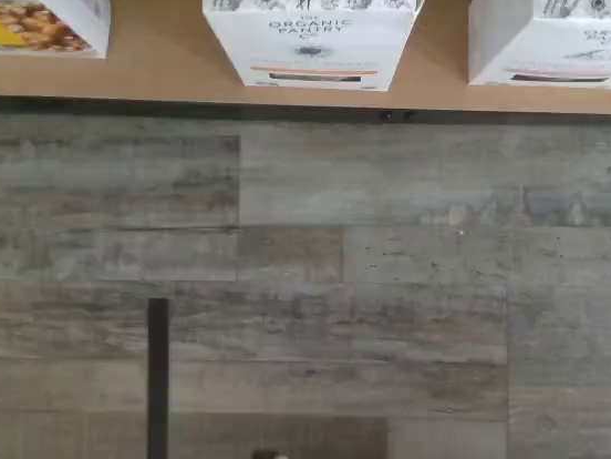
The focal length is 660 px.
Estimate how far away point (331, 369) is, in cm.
61.2
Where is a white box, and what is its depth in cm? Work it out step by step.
Position in the image: (312, 3)
Edges: (203, 9), (420, 9)
Apparent span = 420 − 203 = 217 px
Real span ≈ 12.1 cm
Distance from the camera = focal length × real span ÷ apparent span = 660 × 12.1 ÷ 217 = 36.8 cm
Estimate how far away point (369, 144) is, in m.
0.626
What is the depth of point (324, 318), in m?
0.615
